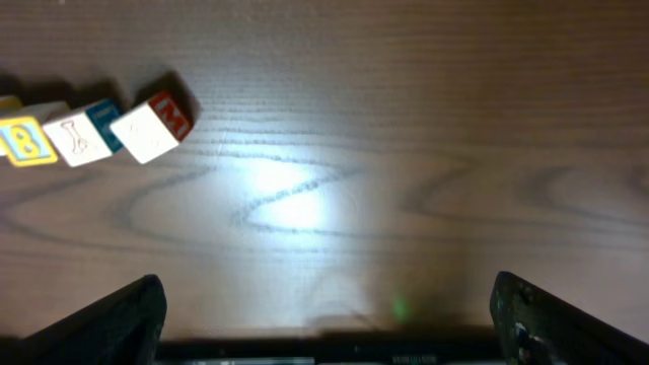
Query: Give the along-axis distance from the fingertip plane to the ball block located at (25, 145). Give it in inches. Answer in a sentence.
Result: The gripper's remaining advance to be level with the ball block located at (25, 145) is 4.6 inches.
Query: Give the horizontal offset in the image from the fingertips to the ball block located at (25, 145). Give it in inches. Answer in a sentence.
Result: The off-center distance of the ball block located at (25, 145) from the gripper centerline is 7.1 inches to the left.
